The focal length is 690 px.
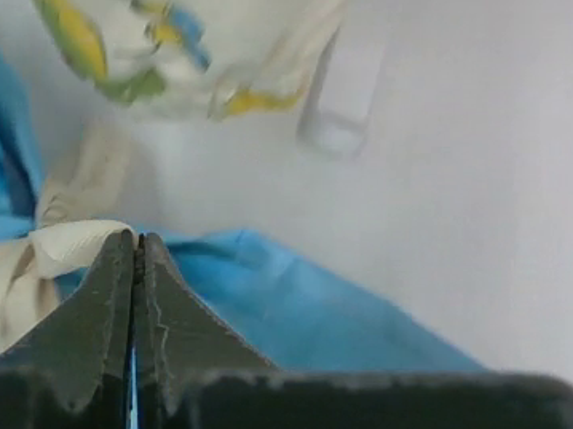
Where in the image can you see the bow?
(18,278)

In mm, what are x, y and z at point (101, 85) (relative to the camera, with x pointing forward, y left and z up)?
(222, 62, 43)

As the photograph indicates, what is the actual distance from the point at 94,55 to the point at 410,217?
25.2 centimetres

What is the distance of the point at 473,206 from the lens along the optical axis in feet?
1.407

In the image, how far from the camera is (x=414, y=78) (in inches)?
17.17

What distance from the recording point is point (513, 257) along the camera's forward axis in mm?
429

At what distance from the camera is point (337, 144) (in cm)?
39.0

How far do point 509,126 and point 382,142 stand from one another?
8.2 centimetres

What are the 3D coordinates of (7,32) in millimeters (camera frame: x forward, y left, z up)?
(370, 160, 105)

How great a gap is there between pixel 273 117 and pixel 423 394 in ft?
1.232

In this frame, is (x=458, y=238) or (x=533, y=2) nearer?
(x=458, y=238)

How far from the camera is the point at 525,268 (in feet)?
1.410

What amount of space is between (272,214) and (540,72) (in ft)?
0.647

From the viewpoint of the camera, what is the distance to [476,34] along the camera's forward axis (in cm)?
45.6

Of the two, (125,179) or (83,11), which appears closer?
(83,11)

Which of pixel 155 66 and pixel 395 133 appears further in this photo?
pixel 395 133

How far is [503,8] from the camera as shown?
1.526 feet

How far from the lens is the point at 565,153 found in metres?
0.453
